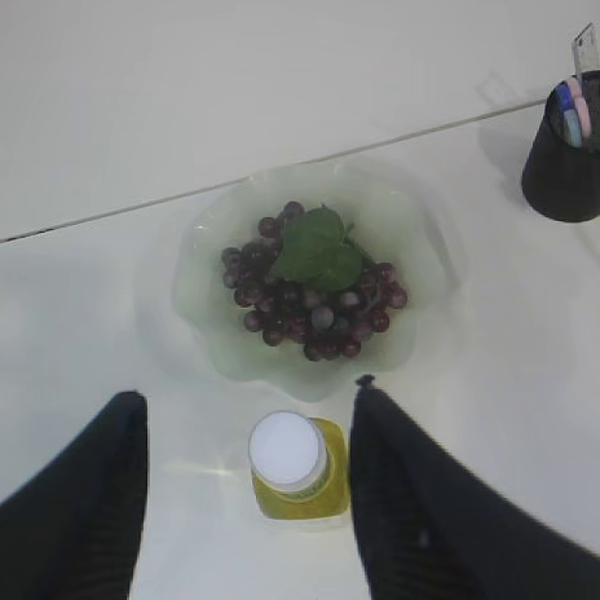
TCP correction for the bottle seen at [292, 459] = 2.6 cm right; 13.8 cm down
TCP to the bottle seen at [292, 459] along tool axis = 17.3 cm
